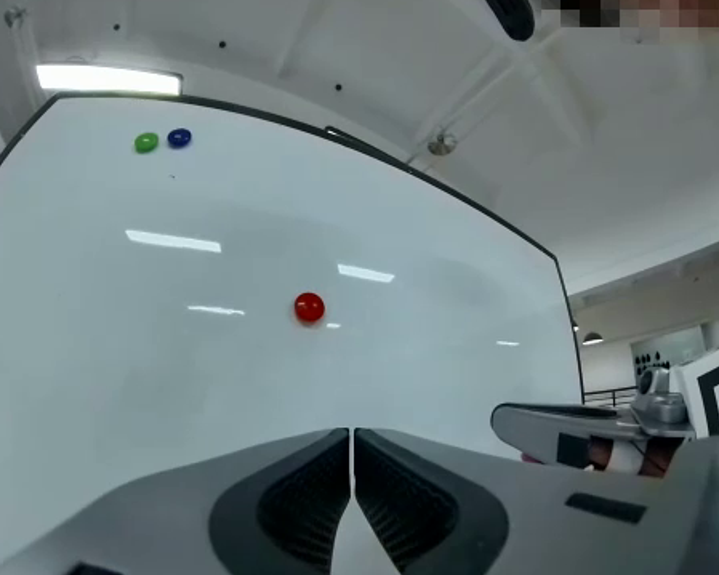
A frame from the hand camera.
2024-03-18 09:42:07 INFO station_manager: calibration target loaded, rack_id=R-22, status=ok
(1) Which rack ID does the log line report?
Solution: The log line reports rack ID R-22.
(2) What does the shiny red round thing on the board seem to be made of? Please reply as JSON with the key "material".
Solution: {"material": "plastic"}
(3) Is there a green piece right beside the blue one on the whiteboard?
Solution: Yes, there is.
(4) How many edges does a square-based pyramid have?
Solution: A square-based pyramid has eight edges.
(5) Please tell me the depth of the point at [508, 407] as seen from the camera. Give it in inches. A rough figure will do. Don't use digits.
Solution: six inches
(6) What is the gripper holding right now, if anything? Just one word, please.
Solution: Nothing
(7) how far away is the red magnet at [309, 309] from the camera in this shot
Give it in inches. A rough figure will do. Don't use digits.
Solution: nine inches
